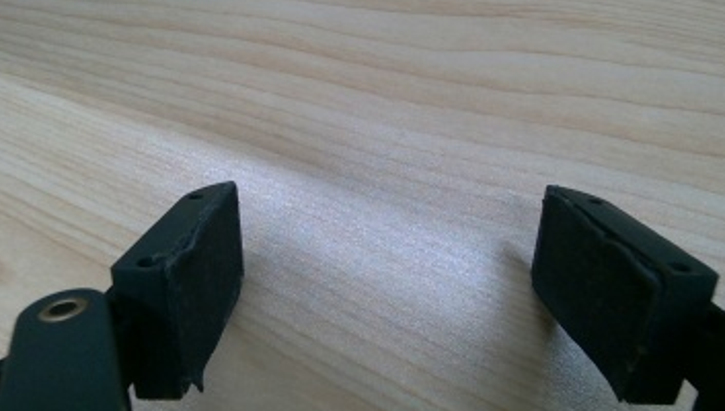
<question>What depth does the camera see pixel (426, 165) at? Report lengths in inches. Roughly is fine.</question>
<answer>5 in.</answer>
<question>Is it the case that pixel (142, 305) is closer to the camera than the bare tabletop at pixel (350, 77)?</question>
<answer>yes</answer>
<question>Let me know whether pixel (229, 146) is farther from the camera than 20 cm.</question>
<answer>no</answer>
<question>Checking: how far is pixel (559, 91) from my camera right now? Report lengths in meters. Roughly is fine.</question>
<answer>Somewhere near 0.13 m.</answer>
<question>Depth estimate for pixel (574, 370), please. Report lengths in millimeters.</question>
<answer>Roughly 96 mm.</answer>
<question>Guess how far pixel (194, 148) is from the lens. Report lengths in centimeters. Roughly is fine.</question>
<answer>Its depth is about 12 cm.</answer>
